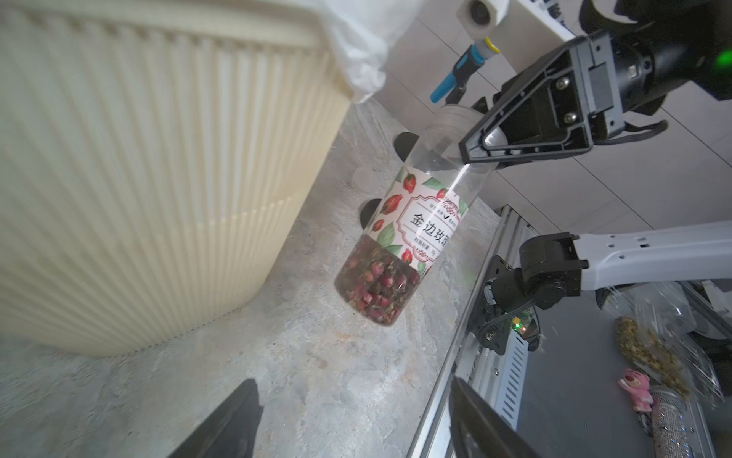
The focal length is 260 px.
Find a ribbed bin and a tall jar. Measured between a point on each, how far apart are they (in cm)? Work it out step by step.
Ribbed bin: pixel (174, 110), depth: about 7.5 cm
Tall jar: pixel (431, 196), depth: about 19.9 cm
Offset in the image plane: about 11.2 cm
Depth offset = 19.9 - 7.5 = 12.4 cm
Distance = sqrt(offset in the image plane^2 + depth offset^2) = sqrt(11.2^2 + 12.4^2) = 16.7 cm
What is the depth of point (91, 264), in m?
0.111
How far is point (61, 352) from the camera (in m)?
0.221
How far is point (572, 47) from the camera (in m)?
0.168
